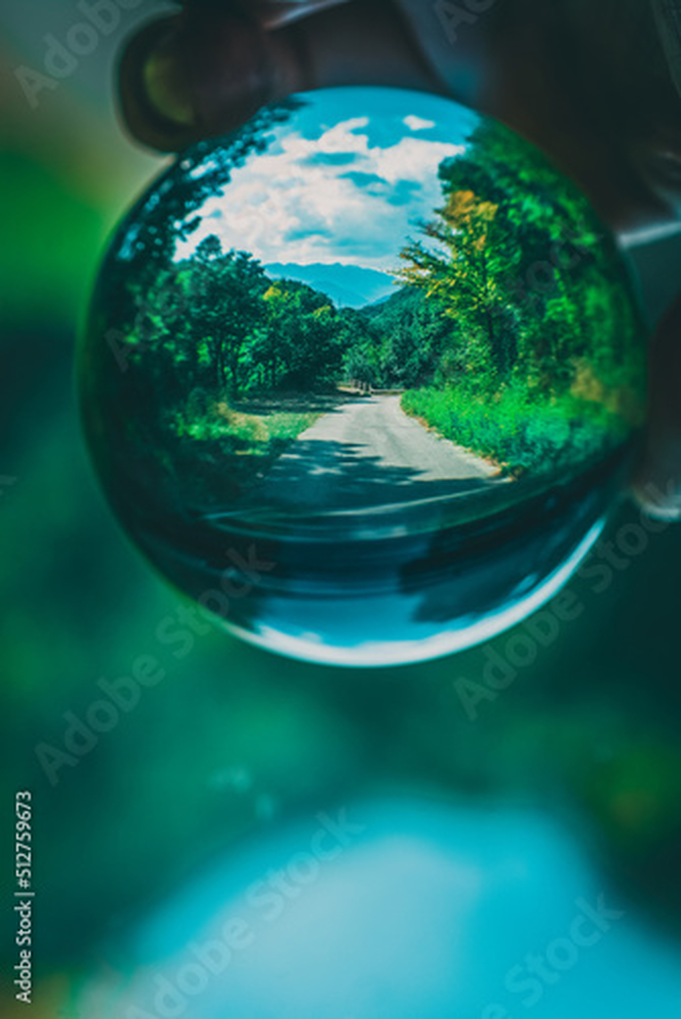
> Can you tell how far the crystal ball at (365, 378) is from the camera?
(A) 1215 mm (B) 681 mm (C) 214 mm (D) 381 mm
(C)
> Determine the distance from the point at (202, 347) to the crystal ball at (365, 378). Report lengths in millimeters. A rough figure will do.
26 mm
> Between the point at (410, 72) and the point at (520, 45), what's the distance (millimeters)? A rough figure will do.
17 mm
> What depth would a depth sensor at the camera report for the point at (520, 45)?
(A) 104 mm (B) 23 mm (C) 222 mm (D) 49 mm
(C)
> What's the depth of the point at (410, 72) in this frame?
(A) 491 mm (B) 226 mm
(B)
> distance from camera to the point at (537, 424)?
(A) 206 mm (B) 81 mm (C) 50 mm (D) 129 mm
(A)
